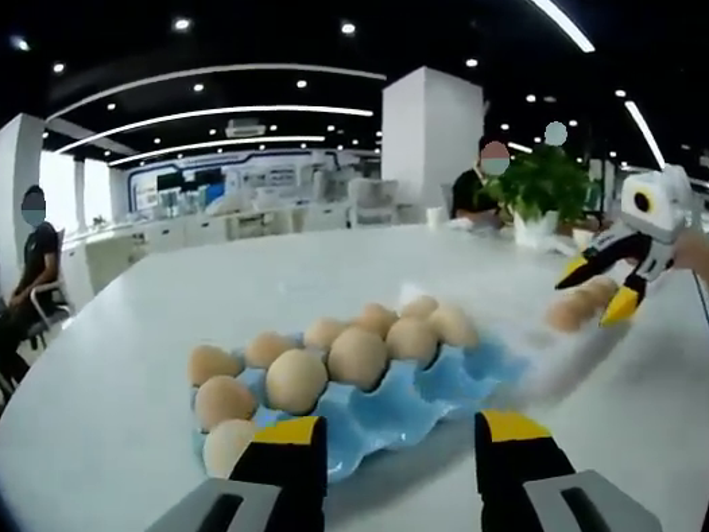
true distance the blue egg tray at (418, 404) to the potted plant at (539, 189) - 74.7 centimetres.
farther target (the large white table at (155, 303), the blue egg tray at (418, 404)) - The large white table.
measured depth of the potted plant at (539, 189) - 65.3 centimetres.
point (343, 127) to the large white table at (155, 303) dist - 621.0 centimetres.
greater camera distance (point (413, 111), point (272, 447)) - Point (413, 111).
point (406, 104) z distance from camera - 337.1 centimetres.
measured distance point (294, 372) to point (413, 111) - 380.6 centimetres.
